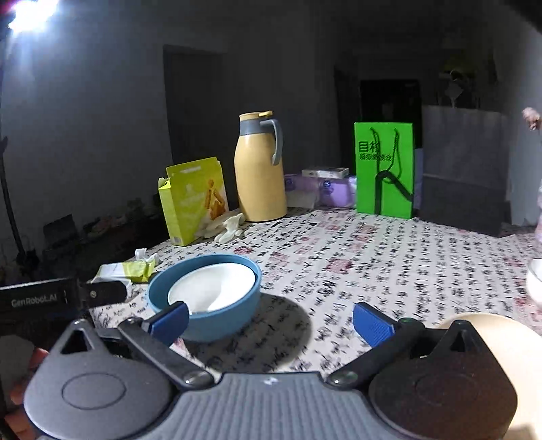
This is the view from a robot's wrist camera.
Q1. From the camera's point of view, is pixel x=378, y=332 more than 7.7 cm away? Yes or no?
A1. yes

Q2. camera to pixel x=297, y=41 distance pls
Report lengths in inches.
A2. About 90.0 in from the camera.

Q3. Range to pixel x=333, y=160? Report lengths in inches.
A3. 130.4 in.

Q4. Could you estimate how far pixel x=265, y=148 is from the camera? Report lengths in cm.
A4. 65.8 cm or so.

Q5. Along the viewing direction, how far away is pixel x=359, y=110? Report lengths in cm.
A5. Its depth is about 355.5 cm.

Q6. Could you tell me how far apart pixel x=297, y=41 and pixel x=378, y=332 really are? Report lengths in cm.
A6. About 331.9 cm.

